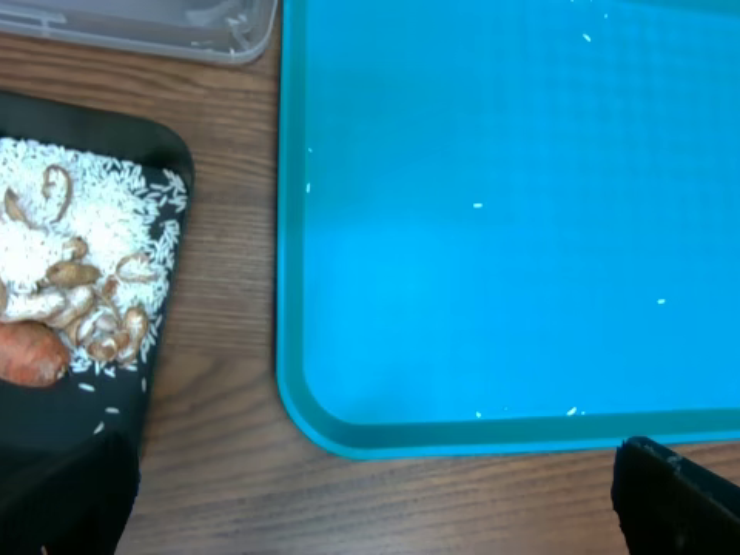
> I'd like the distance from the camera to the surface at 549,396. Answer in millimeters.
Approximately 292 mm
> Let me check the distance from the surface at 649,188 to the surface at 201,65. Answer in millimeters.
Approximately 286 mm
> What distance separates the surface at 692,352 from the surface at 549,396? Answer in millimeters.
Approximately 104 mm
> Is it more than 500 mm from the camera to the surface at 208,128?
No
